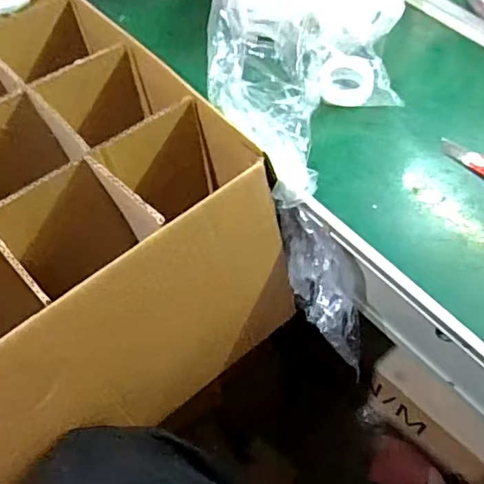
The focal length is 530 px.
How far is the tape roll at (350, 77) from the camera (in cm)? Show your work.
Edge pixels: (320, 80), (374, 80)
Real span ≈ 6.3 cm
Apparent span = 374 − 320 = 54 px
Depth = focal length × real span ÷ apparent span = 530 × 6.3 ÷ 54 = 61.8 cm
